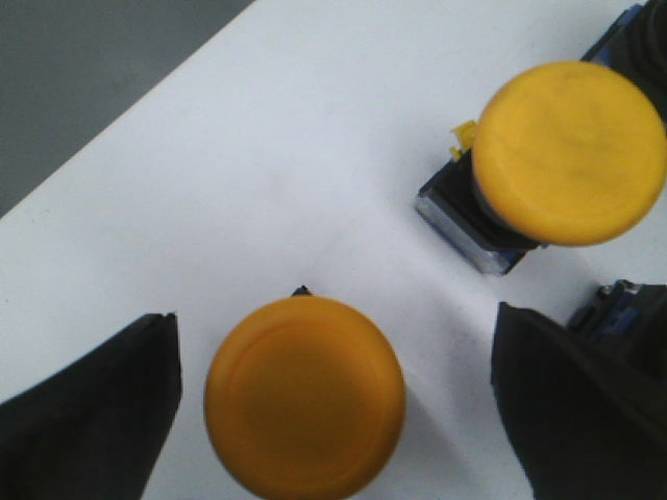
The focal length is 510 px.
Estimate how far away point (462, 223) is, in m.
0.15
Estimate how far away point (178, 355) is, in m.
0.11
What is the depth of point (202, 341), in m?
0.17
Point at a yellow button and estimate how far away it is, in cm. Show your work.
Position in the image: (570, 145)
Edge pixels: (570, 61), (570, 245)
Size in pixels = 245 - 61 = 184 px
Actual size ≈ 3.8 cm
Distance from the camera = focal length × actual size / size in pixels = 510 × 3.8 / 184 = 10.5 cm
